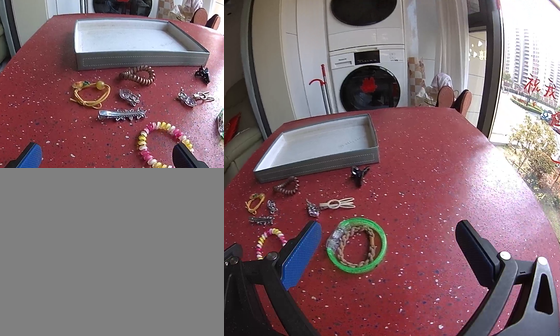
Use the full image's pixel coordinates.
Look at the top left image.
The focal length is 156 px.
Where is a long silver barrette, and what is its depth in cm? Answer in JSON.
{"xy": [121, 115], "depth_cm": 19.6}
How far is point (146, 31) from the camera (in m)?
0.42
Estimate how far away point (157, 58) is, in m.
0.28
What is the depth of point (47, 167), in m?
0.15
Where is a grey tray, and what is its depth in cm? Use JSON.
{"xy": [137, 60], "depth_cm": 27.5}
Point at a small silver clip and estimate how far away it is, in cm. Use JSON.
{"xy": [129, 97], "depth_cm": 22.1}
